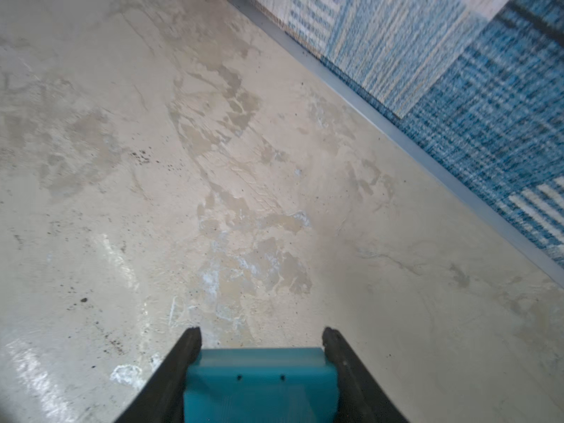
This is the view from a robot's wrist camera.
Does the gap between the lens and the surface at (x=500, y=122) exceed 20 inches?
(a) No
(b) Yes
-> a
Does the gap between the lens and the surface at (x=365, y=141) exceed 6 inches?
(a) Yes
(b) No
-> a
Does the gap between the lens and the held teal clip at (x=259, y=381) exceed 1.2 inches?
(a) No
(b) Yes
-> b
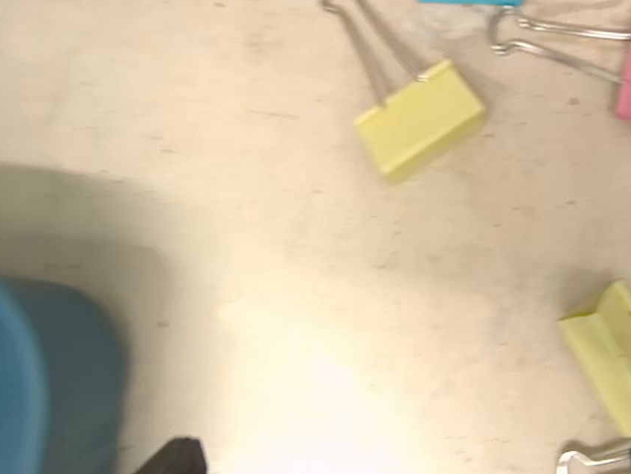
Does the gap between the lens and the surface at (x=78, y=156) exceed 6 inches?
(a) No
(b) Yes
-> b
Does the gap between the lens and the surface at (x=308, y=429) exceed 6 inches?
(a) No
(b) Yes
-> b
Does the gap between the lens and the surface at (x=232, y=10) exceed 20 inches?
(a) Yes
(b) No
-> b
